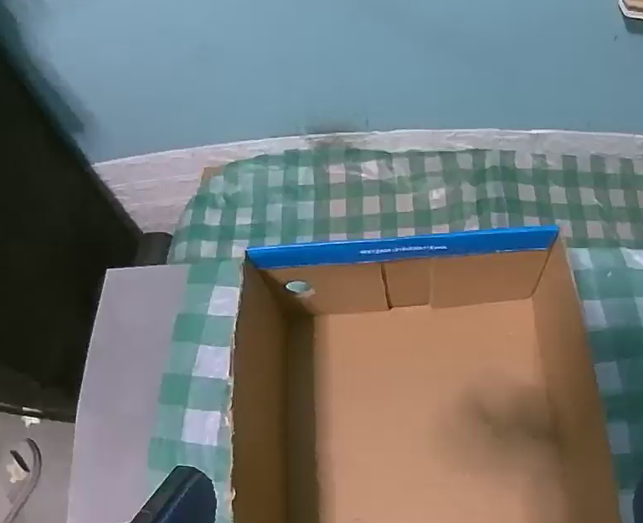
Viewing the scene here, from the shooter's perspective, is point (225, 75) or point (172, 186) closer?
point (225, 75)

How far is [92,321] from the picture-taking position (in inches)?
40.85

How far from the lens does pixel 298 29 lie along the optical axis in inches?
29.36

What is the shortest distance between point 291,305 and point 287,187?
561mm

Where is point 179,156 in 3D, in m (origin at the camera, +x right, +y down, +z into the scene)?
(-0.297, -0.218, 1.022)

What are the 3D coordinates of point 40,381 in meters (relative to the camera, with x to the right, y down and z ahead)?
(-0.539, 0.203, 0.848)

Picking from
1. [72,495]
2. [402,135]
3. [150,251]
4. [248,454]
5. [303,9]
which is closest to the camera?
[248,454]

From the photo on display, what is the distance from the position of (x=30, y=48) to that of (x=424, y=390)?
871 mm

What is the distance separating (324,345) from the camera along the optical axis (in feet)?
1.416

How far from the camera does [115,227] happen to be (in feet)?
3.736

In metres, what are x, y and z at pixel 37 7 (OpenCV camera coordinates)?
(-0.492, -0.426, 0.689)

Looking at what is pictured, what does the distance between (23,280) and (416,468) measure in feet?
2.528

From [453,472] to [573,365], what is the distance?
12.7 cm

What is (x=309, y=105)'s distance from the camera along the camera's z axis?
891mm

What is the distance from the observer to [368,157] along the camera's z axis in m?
0.952

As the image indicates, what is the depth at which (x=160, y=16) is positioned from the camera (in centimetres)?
72.6

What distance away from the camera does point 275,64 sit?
811 millimetres

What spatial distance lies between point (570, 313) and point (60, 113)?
977 millimetres

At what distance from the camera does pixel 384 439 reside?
38.3 cm

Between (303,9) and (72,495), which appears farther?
(303,9)

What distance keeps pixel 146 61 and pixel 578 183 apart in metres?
0.798

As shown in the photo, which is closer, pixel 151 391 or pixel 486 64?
pixel 151 391

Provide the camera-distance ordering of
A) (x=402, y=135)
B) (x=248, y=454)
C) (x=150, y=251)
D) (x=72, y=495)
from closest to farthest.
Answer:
(x=248, y=454), (x=72, y=495), (x=402, y=135), (x=150, y=251)
